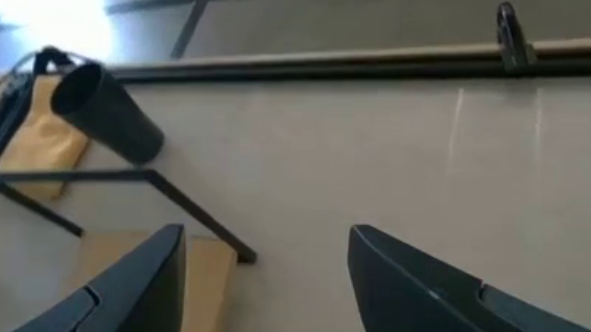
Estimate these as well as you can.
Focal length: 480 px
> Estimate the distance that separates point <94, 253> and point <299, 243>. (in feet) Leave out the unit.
0.7
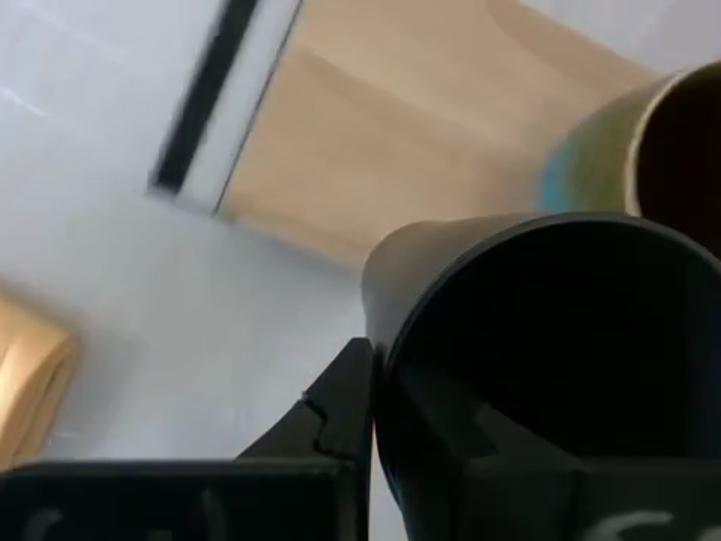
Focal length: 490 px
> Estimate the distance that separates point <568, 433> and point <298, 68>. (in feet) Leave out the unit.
0.9
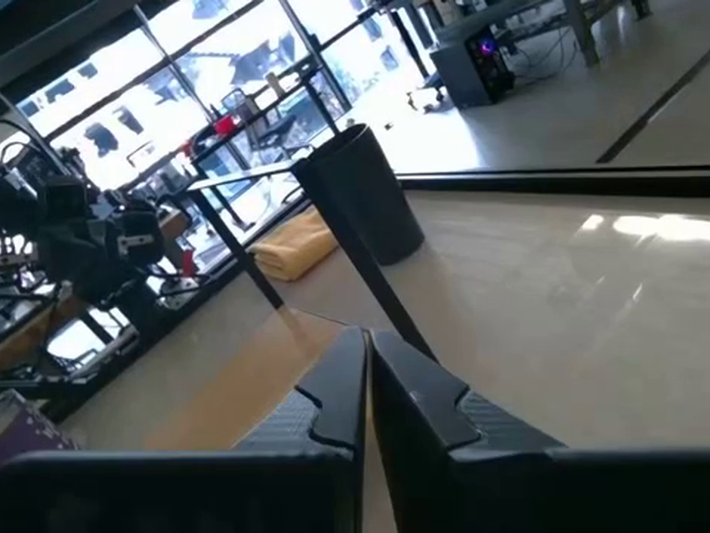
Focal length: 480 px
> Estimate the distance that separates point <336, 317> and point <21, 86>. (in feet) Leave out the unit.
16.8
